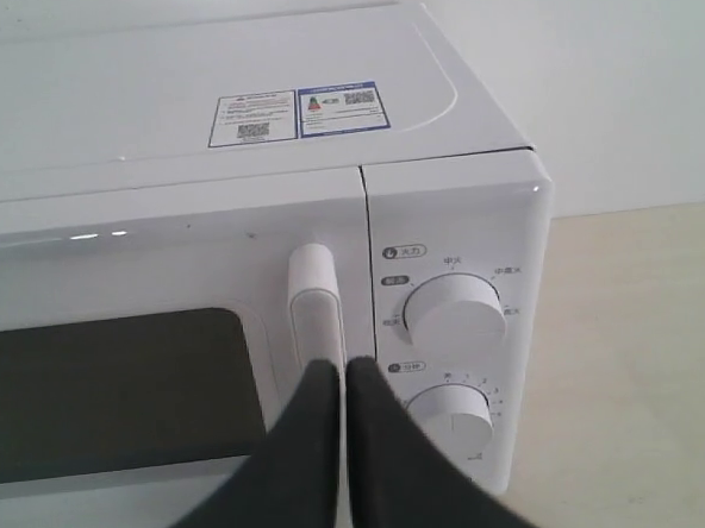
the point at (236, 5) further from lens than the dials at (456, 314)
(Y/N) Y.
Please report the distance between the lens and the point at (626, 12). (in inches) ~20.3 inches.
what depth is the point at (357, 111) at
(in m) ~0.312 metres.
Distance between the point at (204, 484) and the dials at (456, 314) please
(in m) ~0.203 metres.
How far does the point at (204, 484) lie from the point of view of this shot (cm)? ~36.5 centimetres.
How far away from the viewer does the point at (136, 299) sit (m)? ~0.267 metres.
